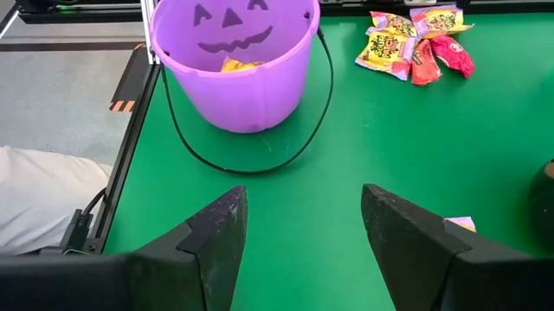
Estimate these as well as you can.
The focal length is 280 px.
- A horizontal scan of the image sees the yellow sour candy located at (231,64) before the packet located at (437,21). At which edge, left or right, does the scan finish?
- Right
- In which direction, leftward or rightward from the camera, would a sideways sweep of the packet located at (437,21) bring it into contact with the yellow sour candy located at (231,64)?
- Leftward
